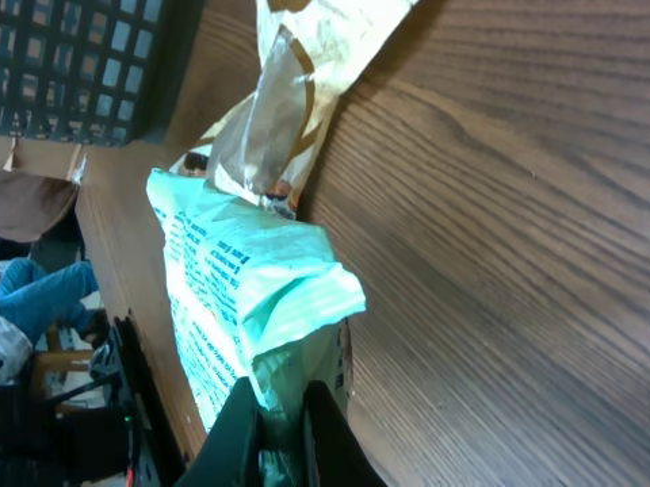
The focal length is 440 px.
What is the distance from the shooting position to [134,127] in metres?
0.47

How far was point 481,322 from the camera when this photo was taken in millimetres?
199

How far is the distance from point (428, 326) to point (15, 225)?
3.604 ft

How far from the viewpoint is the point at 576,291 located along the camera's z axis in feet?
0.57

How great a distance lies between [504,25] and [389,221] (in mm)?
107

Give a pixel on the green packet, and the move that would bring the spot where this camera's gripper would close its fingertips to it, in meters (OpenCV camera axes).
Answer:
[245,292], offset (-0.010, -0.024, -0.005)

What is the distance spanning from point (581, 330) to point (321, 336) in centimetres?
12.4

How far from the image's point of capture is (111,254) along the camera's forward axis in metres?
0.60

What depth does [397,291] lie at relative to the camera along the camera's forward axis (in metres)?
0.23

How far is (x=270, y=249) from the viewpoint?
9.6 centimetres

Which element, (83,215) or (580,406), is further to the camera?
(83,215)

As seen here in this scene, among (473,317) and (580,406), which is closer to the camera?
(580,406)

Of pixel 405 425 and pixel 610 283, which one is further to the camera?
pixel 405 425

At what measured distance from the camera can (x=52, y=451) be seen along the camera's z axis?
34.7 cm

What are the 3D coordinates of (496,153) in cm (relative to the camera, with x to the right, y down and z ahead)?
(7.7, -4.0, 20.2)

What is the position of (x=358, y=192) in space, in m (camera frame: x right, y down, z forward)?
(0.019, -0.030, 0.262)

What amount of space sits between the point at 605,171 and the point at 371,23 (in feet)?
0.42

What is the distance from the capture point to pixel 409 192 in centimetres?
23.5
